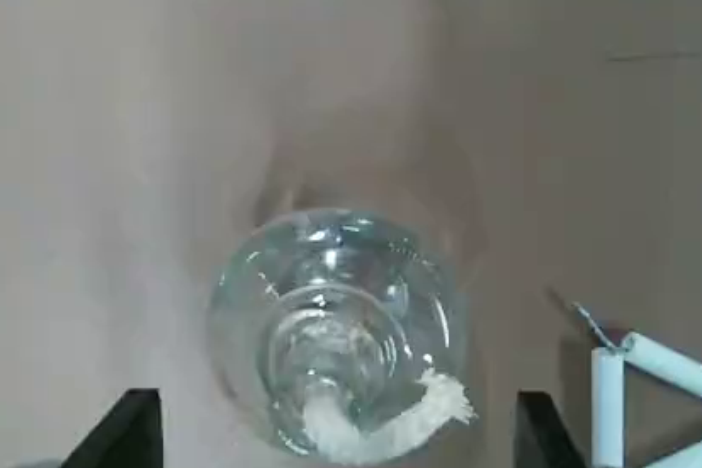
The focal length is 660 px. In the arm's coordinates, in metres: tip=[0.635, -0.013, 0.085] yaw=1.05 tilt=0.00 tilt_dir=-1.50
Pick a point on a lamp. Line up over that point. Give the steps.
Lamp: pixel (334, 331)
Spot straight below the gripper: (343, 400)
Offset right in the picture ≈ -0.006 m
Offset up in the picture ≈ 0.002 m
Picture right, in the arm's axes = (cos(yaw), sin(yaw)) = (cos(1.05), sin(1.05)) = (0.498, 0.867)
Picture up, in the arm's axes = (-sin(yaw), cos(yaw)) = (-0.867, 0.498)
Move = offset right × picture right + offset up × picture up = -0.006 × (0.498, 0.867) + 0.002 × (-0.867, 0.498) = (-0.005, -0.004) m
Target = tip + move = (0.635, -0.013) + (-0.005, -0.004) = (0.630, -0.017) m
Length of the move = √((-0.005)² + (-0.004)²) = 0.006 m
Lined up before the move (within 0.02 m)? 0.006 < 0.02, so yes
